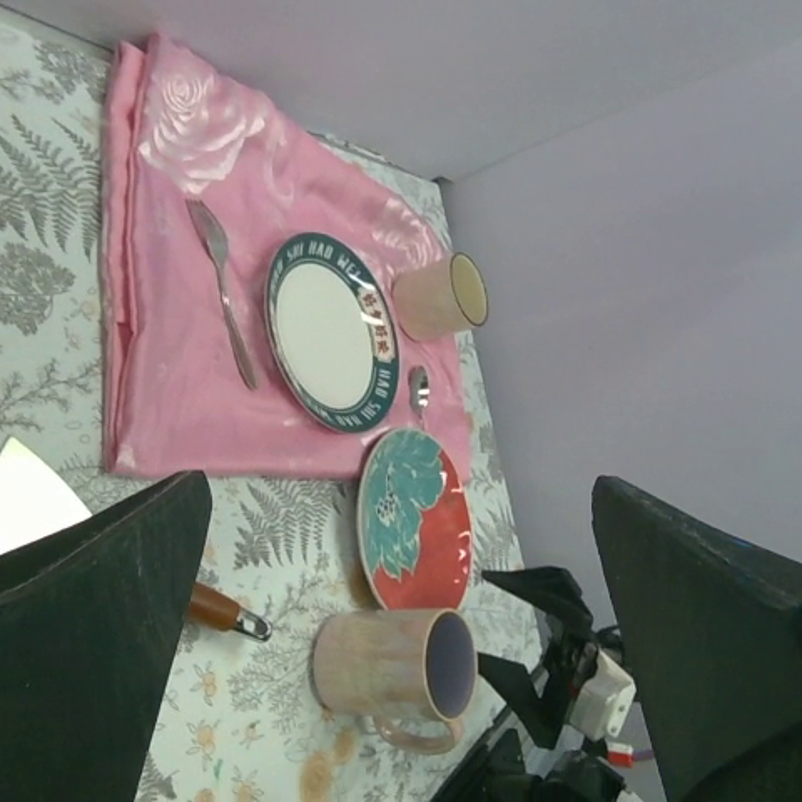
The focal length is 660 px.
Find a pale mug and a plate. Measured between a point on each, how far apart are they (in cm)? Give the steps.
Pale mug: at (390, 667), depth ≈ 51.1 cm
Plate: at (335, 341), depth ≈ 65.5 cm
Gap across the image ≈ 27.5 cm
Depth gap = 65.5 - 51.1 = 14.4 cm
Straight-line distance = sqrt(gap across the image^2 + depth gap^2) = sqrt(27.5^2 + 14.4^2) = 31.0 cm
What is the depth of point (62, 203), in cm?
44.4
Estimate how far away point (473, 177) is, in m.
0.985
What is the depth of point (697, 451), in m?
0.850
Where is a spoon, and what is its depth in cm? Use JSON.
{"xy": [420, 376], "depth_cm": 76.7}
